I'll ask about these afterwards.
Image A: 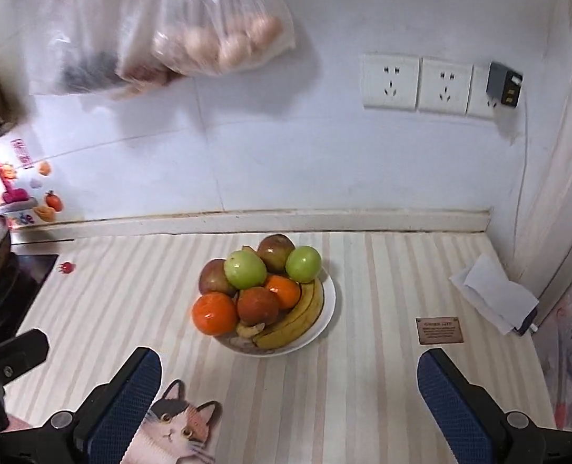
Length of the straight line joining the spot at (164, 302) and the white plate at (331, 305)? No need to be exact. 29 centimetres
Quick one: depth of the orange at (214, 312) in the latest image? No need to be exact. 42 centimetres
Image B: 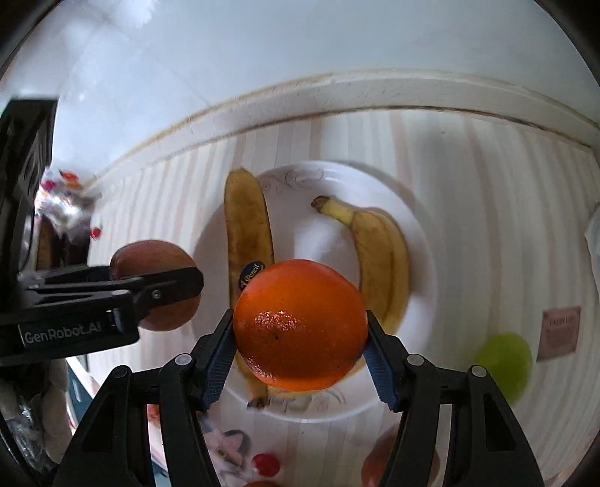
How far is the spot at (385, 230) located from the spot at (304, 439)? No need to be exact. 20 centimetres
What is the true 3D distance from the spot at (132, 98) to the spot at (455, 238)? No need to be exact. 37 centimetres
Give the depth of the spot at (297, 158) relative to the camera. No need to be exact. 22 centimetres
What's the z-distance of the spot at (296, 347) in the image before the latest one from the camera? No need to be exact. 42 centimetres
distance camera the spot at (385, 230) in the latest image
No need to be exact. 14 centimetres
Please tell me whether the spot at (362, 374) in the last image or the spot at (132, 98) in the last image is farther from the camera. the spot at (132, 98) in the last image
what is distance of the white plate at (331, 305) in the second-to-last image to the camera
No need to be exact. 47 centimetres
